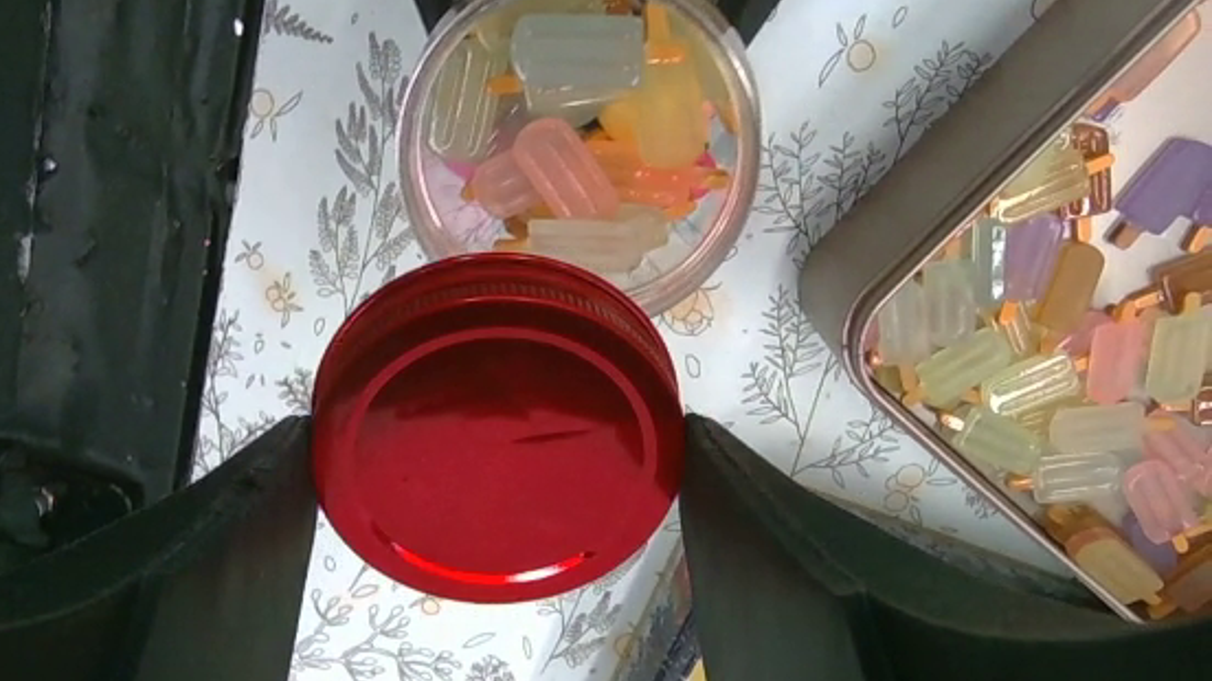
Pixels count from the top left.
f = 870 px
Question: Quick check: width of the red lid seen at [501, 425], in mm?
Answer: 59 millimetres

Question: Depth reading at the red lid seen at [501, 425], in mm?
Answer: 138 millimetres

